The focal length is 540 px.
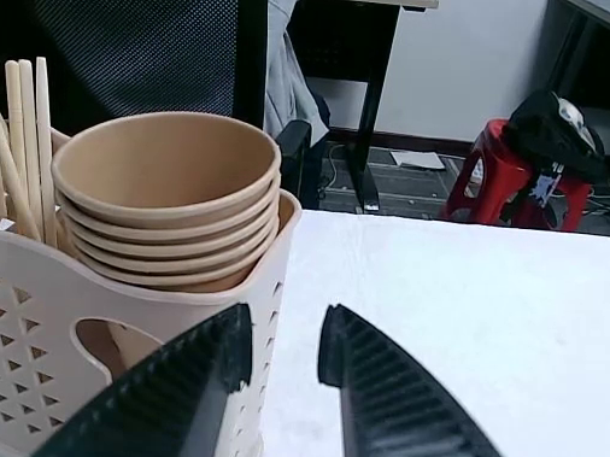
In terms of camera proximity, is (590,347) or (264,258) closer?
(264,258)

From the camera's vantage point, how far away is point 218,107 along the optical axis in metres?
0.707

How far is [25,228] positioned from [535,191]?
4.688 feet

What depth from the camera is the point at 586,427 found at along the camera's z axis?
0.354 m

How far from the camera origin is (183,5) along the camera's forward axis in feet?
2.019

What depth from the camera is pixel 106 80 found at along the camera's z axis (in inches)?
27.38

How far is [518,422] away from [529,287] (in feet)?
0.505

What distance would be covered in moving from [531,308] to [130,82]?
1.764 feet

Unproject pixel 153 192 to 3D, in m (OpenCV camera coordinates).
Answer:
(-0.059, -0.014, 0.210)

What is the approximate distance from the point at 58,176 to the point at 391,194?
1983mm

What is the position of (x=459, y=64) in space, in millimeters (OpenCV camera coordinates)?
(613, -650, 2197)

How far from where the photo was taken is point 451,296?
448 millimetres

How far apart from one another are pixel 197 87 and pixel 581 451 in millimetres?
567

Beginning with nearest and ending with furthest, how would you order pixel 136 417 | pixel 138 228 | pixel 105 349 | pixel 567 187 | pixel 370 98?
pixel 136 417, pixel 138 228, pixel 105 349, pixel 567 187, pixel 370 98

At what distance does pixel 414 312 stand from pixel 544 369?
97 millimetres

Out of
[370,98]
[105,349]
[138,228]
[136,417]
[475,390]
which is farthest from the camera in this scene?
[370,98]

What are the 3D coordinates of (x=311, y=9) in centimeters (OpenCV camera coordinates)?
(2.2, -73.3, 184.0)

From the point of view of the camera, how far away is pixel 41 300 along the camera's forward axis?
0.658 feet

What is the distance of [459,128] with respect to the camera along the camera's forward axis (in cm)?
235.0

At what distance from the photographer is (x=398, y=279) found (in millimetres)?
456

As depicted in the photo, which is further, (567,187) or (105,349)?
(567,187)

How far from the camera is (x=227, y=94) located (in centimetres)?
69.2

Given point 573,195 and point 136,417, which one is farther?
point 573,195
